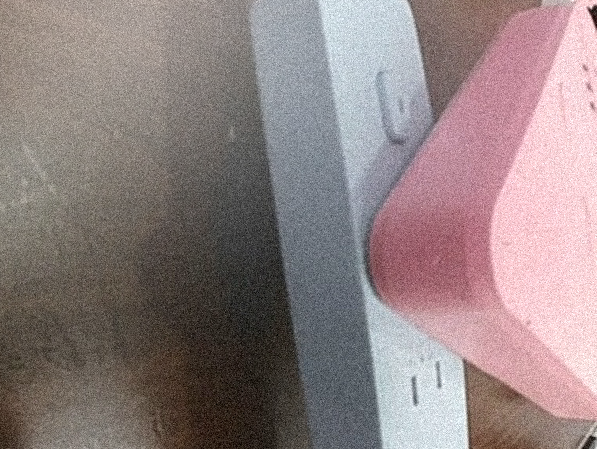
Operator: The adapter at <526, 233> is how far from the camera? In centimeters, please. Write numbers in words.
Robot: Ten centimetres.
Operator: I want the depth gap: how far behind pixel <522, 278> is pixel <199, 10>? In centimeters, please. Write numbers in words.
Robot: Five centimetres.
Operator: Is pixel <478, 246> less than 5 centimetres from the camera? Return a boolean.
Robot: False
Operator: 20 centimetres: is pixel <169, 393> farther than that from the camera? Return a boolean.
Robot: False
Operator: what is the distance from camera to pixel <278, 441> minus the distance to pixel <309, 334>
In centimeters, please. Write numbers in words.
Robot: Four centimetres.
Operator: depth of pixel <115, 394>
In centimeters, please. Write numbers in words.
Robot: Twelve centimetres.
